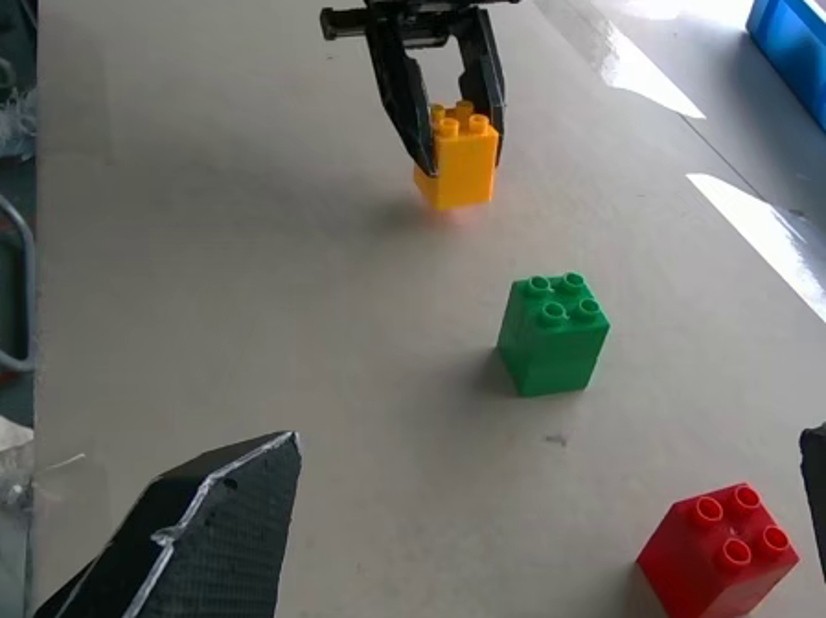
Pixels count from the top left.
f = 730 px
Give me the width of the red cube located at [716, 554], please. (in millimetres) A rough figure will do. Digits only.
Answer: 45
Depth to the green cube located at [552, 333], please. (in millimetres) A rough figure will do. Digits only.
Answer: 277
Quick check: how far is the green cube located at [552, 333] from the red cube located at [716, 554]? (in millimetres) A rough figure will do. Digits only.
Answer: 102
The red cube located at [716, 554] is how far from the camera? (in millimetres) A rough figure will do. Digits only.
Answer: 216
